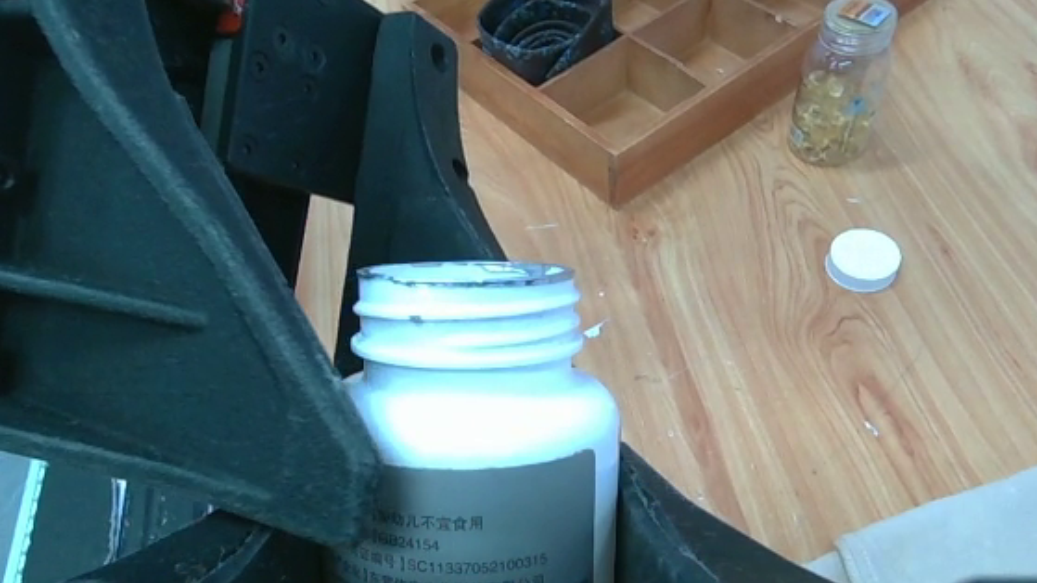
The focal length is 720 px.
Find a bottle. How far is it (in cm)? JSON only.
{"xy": [848, 62], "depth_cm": 42.3}
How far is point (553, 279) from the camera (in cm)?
10.6
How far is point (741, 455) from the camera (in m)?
0.378
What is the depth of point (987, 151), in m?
0.466
